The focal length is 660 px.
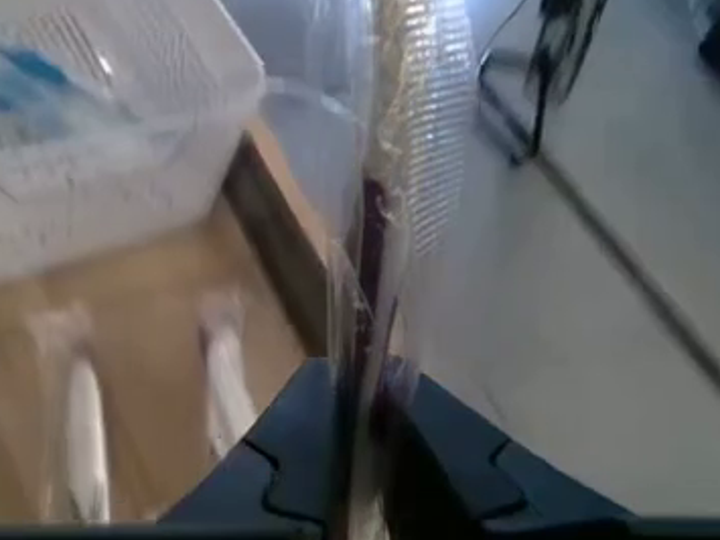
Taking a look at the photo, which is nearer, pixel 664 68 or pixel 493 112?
pixel 493 112

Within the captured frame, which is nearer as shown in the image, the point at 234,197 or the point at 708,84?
the point at 234,197

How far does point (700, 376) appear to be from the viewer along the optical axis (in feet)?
5.296

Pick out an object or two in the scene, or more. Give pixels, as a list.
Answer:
- wrapped toothbrush (392, 88)

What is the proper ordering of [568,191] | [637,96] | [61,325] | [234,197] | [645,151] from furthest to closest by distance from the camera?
[637,96], [645,151], [568,191], [234,197], [61,325]

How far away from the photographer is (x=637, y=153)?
2.018m

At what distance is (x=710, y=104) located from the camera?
91.01 inches

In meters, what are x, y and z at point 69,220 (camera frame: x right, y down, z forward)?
(-0.110, -0.019, 0.240)

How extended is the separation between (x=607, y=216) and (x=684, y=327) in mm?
342

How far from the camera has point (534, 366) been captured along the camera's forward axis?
4.786 feet

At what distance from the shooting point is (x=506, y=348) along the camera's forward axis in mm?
1459

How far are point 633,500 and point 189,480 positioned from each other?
4.384ft

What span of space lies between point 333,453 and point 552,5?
175.0cm

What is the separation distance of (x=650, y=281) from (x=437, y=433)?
1802 millimetres

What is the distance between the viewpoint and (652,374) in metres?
1.564

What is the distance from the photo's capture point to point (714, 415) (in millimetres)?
1565

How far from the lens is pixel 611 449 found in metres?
1.415

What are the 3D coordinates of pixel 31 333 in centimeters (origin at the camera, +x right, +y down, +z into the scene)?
(-13.2, 2.6, 25.2)
